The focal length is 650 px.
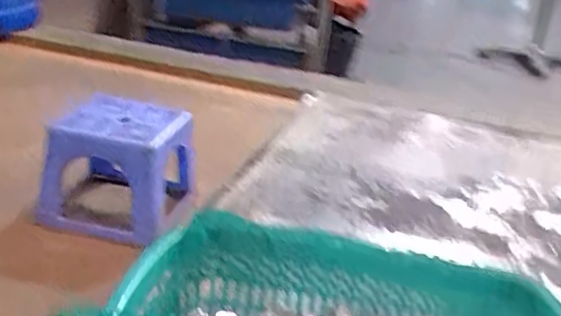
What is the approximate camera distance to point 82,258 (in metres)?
1.294

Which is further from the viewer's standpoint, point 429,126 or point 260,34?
point 260,34

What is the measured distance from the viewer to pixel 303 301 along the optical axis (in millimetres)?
760

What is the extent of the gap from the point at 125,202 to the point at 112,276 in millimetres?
232

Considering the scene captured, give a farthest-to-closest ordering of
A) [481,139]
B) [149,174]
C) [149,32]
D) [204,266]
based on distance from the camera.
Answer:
[149,32]
[481,139]
[149,174]
[204,266]

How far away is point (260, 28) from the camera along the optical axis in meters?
2.803

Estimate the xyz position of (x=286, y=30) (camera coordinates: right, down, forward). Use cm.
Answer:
(2.4, -52.2, 265.1)

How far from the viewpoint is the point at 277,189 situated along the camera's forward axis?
1.309 m

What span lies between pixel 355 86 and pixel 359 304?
1.412 m

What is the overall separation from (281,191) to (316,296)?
0.564 meters

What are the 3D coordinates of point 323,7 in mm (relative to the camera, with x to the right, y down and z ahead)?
(165, -577, 2482)

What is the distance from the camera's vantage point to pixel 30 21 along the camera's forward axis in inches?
101.63

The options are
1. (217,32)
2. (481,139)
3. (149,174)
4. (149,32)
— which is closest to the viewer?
(149,174)

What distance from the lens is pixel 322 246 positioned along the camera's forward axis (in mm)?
753

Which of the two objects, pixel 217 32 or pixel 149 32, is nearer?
pixel 149 32

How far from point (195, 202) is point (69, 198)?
0.923ft

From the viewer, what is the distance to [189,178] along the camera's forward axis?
1.426m

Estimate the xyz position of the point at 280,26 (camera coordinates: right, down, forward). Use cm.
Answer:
(0.0, -54.7, 270.6)

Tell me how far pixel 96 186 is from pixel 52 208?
0.620ft

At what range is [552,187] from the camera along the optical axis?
160.6 centimetres

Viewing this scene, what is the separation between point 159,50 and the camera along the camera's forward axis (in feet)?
8.975

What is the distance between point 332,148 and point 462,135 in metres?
0.360

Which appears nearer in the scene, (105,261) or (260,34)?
(105,261)
